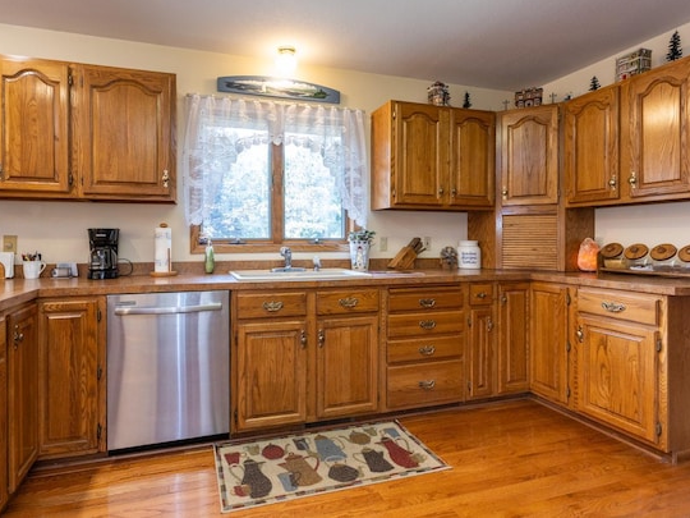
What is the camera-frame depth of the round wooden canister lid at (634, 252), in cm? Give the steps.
Edge pixels: (623, 253), (649, 249)
True size across the view ~ 17.0 cm
Size in pixels = sqrt((649 - 623)**2 + (253 - 249)**2) = 26 px
Focal length ~ 400 px
Distance = focal length * true size / size in pixels = 400 * 17.0 / 26 = 261.5 cm
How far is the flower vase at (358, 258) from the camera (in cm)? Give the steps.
Edge pixels: (359, 241), (359, 271)
True size across the view ~ 22.1 cm
Size in pixels = 271 - 241 = 30 px
Distance = focal length * true size / size in pixels = 400 * 22.1 / 30 = 294.7 cm
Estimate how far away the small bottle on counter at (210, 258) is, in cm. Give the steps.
Edge pixels: (209, 237), (209, 274)
True size across the view ~ 25.0 cm
Size in pixels = 274 - 237 = 37 px
Distance = focal length * true size / size in pixels = 400 * 25.0 / 37 = 270.3 cm
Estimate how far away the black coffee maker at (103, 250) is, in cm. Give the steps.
Edge pixels: (103, 227), (103, 279)
True size across the view ~ 30.6 cm
Size in pixels = 279 - 227 = 52 px
Distance = focal length * true size / size in pixels = 400 * 30.6 / 52 = 235.4 cm
